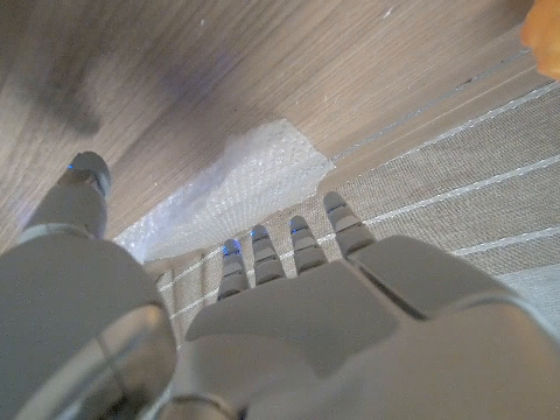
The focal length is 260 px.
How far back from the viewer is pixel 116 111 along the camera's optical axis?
12.0 cm

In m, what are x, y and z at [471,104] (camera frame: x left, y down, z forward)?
(-0.288, -0.148, 0.451)

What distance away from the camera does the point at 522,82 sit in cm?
43.6

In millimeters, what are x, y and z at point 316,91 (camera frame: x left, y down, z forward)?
(-24, -77, 193)

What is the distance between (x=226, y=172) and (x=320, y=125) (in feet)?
0.322

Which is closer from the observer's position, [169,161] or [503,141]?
[169,161]

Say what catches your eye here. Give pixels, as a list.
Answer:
- wrap (238,186)

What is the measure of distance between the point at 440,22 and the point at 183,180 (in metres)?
0.212

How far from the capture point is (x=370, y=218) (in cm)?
65.3

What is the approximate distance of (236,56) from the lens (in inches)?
4.98

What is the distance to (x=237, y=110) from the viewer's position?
169 millimetres

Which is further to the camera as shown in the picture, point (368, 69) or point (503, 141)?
point (503, 141)

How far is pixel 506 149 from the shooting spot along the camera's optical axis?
1.796 feet

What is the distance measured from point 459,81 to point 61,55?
1.163ft

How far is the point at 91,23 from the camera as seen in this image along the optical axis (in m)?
0.081

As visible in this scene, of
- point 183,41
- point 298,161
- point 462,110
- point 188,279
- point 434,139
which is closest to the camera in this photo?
point 183,41

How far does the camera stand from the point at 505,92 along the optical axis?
18.17 inches

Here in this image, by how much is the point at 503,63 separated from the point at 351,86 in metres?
0.219
